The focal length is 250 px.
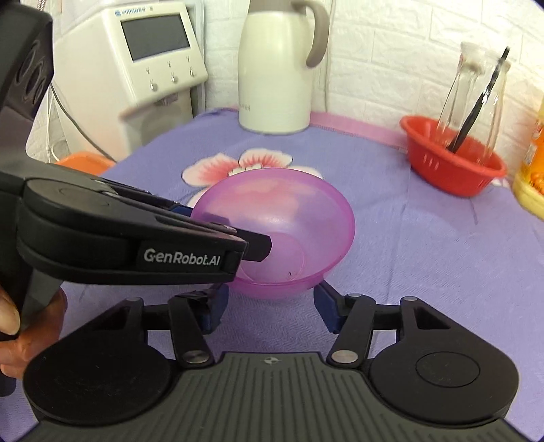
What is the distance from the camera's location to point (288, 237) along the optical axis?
14.8 centimetres

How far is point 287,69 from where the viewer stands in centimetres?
33.4

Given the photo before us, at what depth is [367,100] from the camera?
16.60 inches

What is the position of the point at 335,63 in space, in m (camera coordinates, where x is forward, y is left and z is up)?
(0.402, -0.116, 0.300)

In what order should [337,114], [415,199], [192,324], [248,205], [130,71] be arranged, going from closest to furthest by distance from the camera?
1. [192,324]
2. [248,205]
3. [415,199]
4. [130,71]
5. [337,114]

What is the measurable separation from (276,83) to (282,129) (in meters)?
0.078

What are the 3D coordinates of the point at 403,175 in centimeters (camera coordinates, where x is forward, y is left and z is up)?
(31.5, -17.9, 6.4)

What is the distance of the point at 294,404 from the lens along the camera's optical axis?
4.0 centimetres

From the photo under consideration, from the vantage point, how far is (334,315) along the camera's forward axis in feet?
0.312

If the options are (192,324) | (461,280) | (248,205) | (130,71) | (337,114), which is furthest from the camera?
(337,114)

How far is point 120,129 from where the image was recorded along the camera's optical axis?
0.417 meters

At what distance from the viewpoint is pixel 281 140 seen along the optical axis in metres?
0.381

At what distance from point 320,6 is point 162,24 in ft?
1.075

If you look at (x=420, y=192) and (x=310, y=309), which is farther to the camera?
(x=420, y=192)

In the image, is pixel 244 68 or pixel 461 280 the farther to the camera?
pixel 244 68

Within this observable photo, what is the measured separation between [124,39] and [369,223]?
0.491m

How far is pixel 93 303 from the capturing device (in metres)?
0.159

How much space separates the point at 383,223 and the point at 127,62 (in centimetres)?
47.2

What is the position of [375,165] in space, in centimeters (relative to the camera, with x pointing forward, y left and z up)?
(33.2, -14.4, 8.0)

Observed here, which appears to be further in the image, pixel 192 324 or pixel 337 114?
pixel 337 114

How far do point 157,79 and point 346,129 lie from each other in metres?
0.367

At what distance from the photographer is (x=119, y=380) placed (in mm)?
41

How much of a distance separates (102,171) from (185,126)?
258 millimetres
